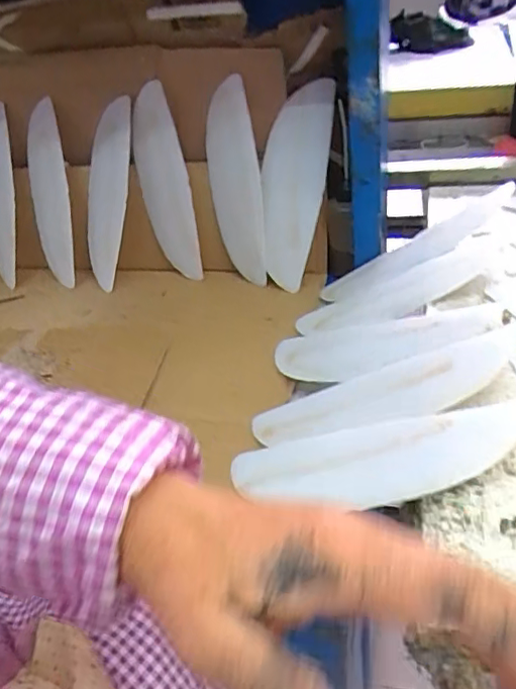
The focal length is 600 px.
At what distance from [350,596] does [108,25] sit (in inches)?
25.31

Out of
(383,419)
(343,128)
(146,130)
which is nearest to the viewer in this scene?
(383,419)

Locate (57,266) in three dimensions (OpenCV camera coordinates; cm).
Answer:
(-26.3, -10.2, 78.4)

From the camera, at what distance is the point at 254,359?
1.903 feet

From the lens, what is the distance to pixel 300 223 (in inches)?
38.12

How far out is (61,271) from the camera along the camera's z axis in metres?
0.78

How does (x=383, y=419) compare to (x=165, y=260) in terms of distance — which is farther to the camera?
(x=165, y=260)

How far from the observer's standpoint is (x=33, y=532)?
0.22 meters

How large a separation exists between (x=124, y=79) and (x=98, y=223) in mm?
186

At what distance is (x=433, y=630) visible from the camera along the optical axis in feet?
0.96

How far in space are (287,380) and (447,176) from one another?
32.6 cm

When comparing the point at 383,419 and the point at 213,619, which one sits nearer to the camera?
the point at 213,619

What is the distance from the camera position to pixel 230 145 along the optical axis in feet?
2.35

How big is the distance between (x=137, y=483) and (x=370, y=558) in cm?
9.3

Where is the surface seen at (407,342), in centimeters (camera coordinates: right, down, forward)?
(12.1, -0.1, 48.0)

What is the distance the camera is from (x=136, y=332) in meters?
0.67

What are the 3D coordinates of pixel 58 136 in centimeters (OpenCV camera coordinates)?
(-24.8, -25.7, 74.8)

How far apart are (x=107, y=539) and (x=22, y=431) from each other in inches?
2.24

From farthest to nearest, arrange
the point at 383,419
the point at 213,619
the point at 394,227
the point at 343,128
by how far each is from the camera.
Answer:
the point at 394,227 > the point at 343,128 > the point at 383,419 > the point at 213,619

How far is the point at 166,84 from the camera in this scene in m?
0.67

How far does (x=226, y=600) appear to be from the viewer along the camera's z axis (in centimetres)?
17.8

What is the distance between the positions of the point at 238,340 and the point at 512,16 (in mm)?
954

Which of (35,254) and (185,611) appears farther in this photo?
(35,254)
